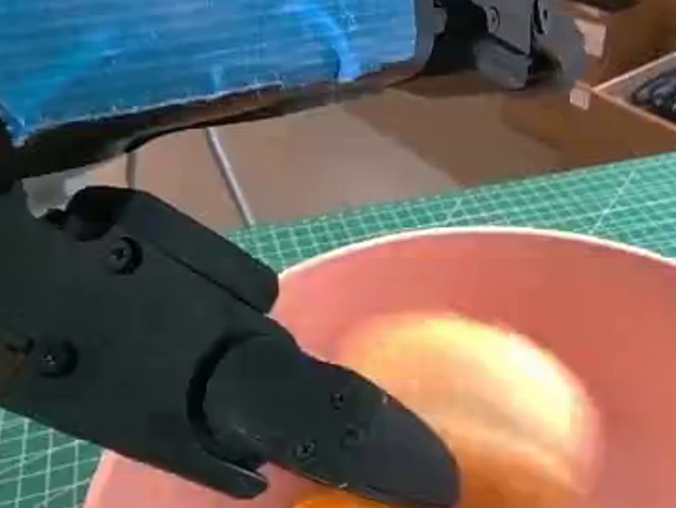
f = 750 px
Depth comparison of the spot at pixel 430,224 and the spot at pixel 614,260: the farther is the spot at pixel 430,224.
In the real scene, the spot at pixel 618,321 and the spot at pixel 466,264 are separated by 54 mm, point to point.
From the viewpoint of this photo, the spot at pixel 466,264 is 251 mm away.
